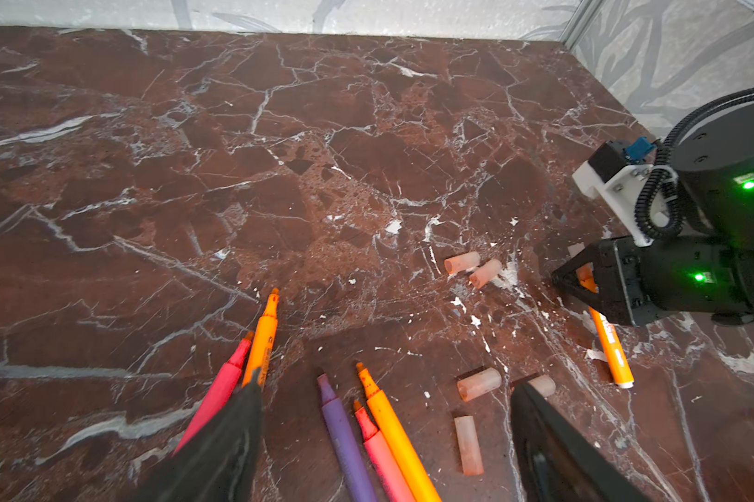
Input: how far is the capped orange pen at (609, 346) off the gripper centerline, left or right in metres? Return JSON. Count left as positive.
Output: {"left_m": -0.221}
Input: How far away along the pointing direction is the capped orange pen at (609, 346) from the gripper fingertips in metres? Return JSON.
Output: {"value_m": 0.158}
Input: Robot, is the pink-red pen at (377, 447) under 0.3 m from your finger tips? Return JSON.
Output: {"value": true}
Input: Which direction and how far sideways to align the fingertips with the purple pen at (343, 432) in metres? Return JSON. Count left as positive.
Output: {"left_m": 0.030}
Input: Figure out if the end effector must move up or down in its own image frame to point at the purple pen at (343, 432). Return JSON.
Output: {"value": "down"}
Input: Is the purple pen at (343, 432) still farther away than 0.042 m along the line the tool tip is pointing? Return JSON.
Output: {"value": true}
